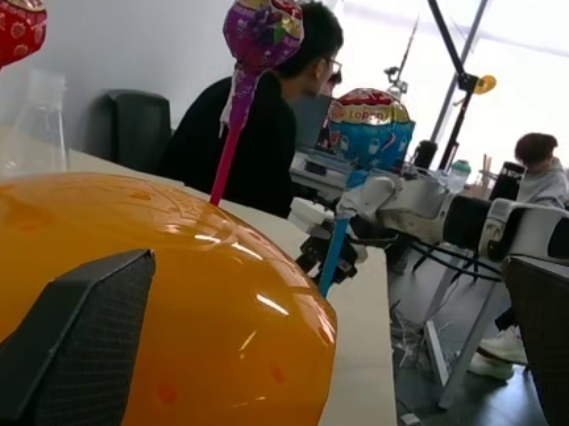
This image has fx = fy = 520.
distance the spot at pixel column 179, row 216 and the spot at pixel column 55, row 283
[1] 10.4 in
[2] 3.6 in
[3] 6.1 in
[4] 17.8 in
[2] 3.6 in
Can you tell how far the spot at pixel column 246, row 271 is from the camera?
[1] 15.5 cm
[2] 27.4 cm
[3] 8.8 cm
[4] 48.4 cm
[1] 15.5 cm
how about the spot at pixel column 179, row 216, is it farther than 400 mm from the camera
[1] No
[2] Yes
[1] No
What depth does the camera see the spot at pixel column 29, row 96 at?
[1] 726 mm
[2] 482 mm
[1] 726 mm
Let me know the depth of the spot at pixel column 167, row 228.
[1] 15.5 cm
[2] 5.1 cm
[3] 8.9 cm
[1] 15.5 cm
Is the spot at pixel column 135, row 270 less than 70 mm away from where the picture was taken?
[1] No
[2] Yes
[1] No
